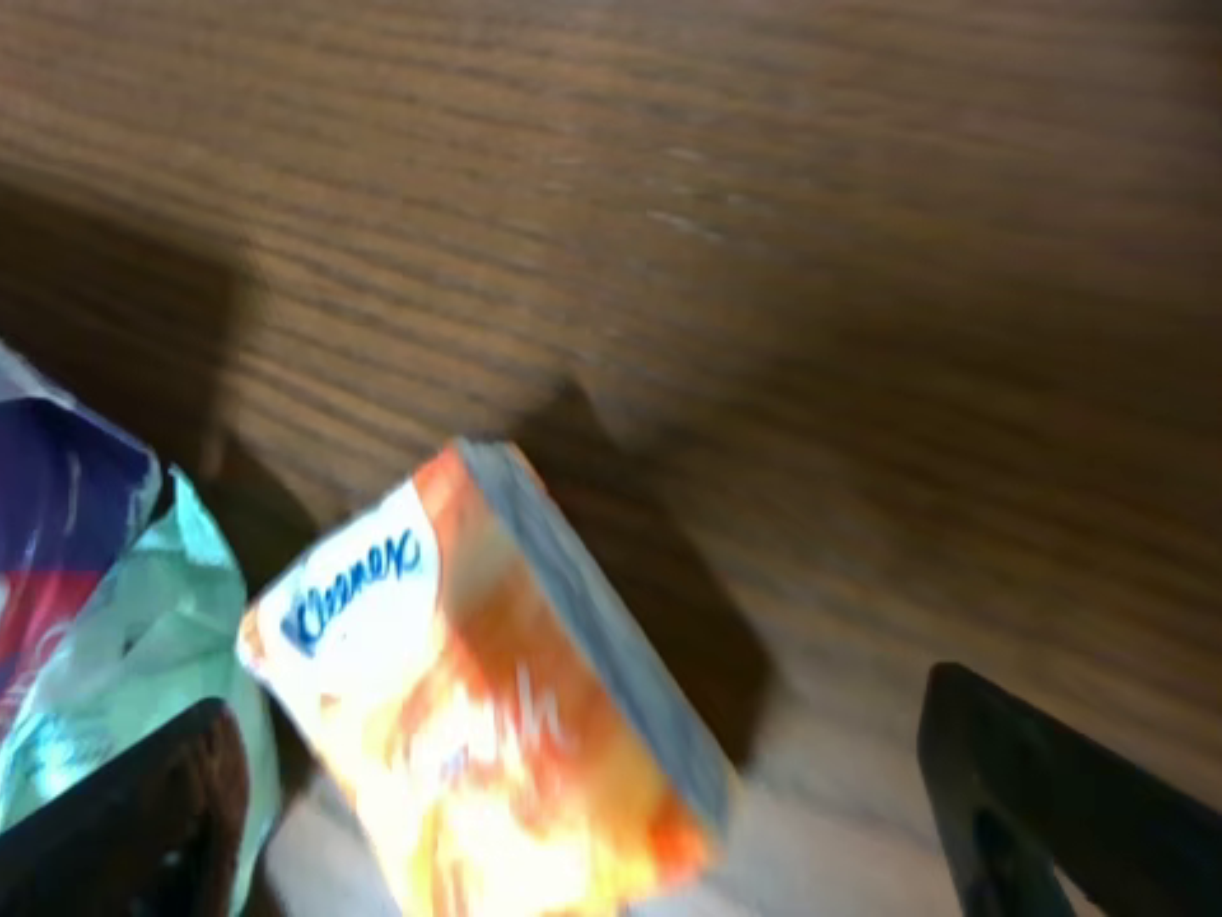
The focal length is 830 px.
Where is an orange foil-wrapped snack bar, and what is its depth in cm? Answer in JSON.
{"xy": [444, 645], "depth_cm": 12.7}
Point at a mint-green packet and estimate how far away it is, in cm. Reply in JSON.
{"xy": [143, 658], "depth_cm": 13.5}
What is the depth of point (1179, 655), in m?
0.125
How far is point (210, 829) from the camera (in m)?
0.096
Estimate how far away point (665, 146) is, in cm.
15.2
